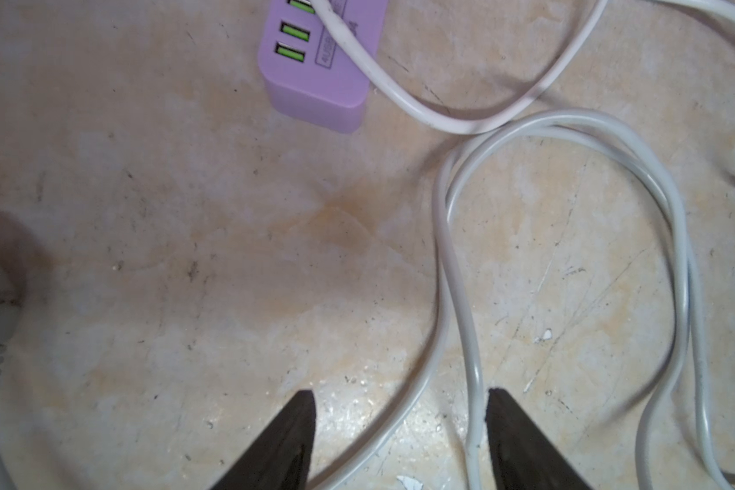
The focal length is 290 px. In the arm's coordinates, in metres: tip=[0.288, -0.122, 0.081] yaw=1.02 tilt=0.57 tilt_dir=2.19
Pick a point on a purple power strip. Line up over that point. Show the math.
Purple power strip: at (318, 87)
Going straight down, the gripper lands at: (368, 342)
Error right in the picture ≈ -0.027 m
Error up in the picture ≈ 0.117 m
Picture right, in the arm's axes = (cos(yaw), sin(yaw)) = (cos(1.02), sin(1.02)) = (0.523, 0.852)
Picture up, in the arm's axes = (-sin(yaw), cos(yaw)) = (-0.852, 0.523)
Move = error right × picture right + error up × picture up = -0.027 × (0.523, 0.852) + 0.117 × (-0.852, 0.523) = (-0.114, 0.038) m
New position = tip + move = (0.288, -0.122) + (-0.114, 0.038) = (0.174, -0.084) m
Length of the move = √((-0.114)² + 0.038²) = 0.120 m
Lined up to begin with (within 0.02 m)? 0.120 ≥ 0.02, so no
